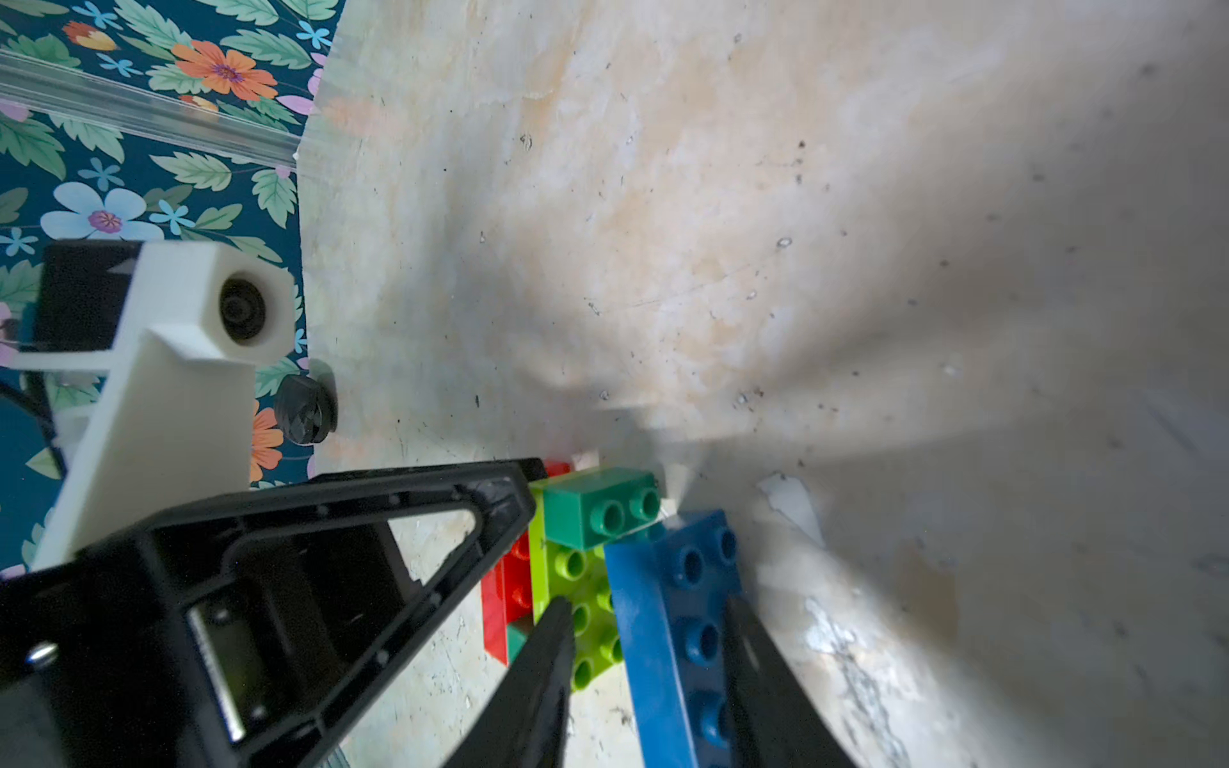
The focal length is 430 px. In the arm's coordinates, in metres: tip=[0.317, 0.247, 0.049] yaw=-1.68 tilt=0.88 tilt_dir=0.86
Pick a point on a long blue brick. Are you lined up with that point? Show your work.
Long blue brick: pixel (671, 617)
Where the gripper would land, going straight down: (658, 607)
Offset right in the image ≈ 0.003 m
Offset up in the image ≈ -0.002 m
Image right, in the arm's axes = (cos(yaw), sin(yaw)) = (cos(-1.68), sin(-1.68)) = (-0.109, -0.994)
Image up, in the arm's axes = (-sin(yaw), cos(yaw)) = (0.994, -0.109)
Move = offset right * image right + offset up * image up = 0.003 * (-0.109, -0.994) + (-0.002) * (0.994, -0.109) = (-0.002, -0.003) m
Goal = tip + move = (0.317, 0.247) + (-0.002, -0.003) = (0.315, 0.244) m
Length of the move = sqrt((-0.002)^2 + (-0.003)^2) = 0.004 m
Lined up (within 0.02 m)? 0.004 < 0.02, so yes
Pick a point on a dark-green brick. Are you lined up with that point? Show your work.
Dark-green brick: pixel (598, 509)
Where the gripper would land, going straight down: (658, 607)
Offset right in the image ≈ -0.026 m
Offset up in the image ≈ 0.015 m
Image right, in the arm's axes = (cos(yaw), sin(yaw)) = (cos(-1.68), sin(-1.68)) = (-0.109, -0.994)
Image up, in the arm's axes = (-sin(yaw), cos(yaw)) = (0.994, -0.109)
Move = offset right * image right + offset up * image up = -0.026 * (-0.109, -0.994) + 0.015 * (0.994, -0.109) = (0.018, 0.024) m
Goal = tip + move = (0.317, 0.247) + (0.018, 0.024) = (0.335, 0.271) m
Length of the move = sqrt(0.018^2 + 0.024^2) = 0.030 m
Lined up (within 0.02 m)? 0.030 >= 0.02, so no
